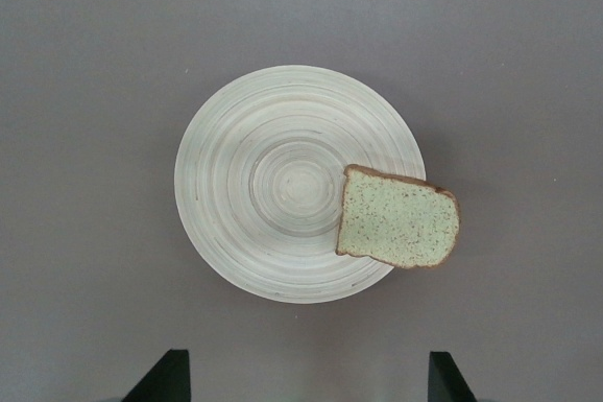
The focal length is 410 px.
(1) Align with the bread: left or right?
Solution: right
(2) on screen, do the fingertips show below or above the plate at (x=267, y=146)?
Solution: below
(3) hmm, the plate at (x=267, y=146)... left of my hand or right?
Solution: left
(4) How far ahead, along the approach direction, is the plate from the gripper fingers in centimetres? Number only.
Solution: 33.9
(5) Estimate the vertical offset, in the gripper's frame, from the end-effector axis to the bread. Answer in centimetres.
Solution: up by 1.5
